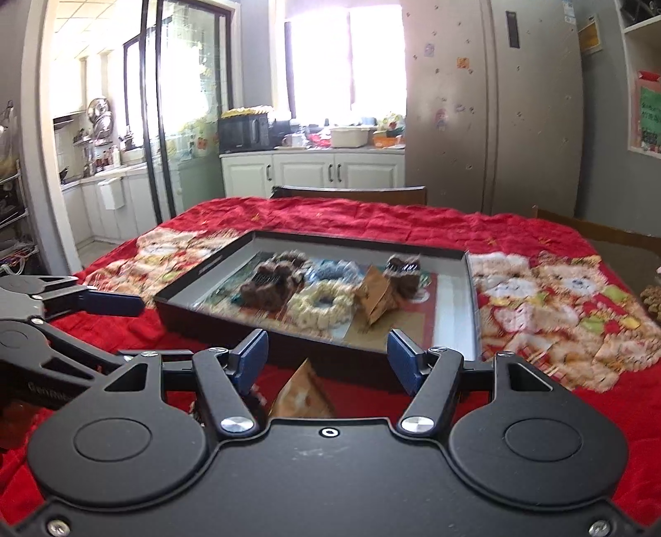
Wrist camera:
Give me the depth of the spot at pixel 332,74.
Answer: 2.063 m
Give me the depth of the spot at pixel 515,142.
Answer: 1.158 m
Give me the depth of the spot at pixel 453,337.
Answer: 0.270 m
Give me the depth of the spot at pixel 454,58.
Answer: 1.095 m
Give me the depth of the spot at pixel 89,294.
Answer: 0.185 m
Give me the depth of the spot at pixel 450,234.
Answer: 0.524 m
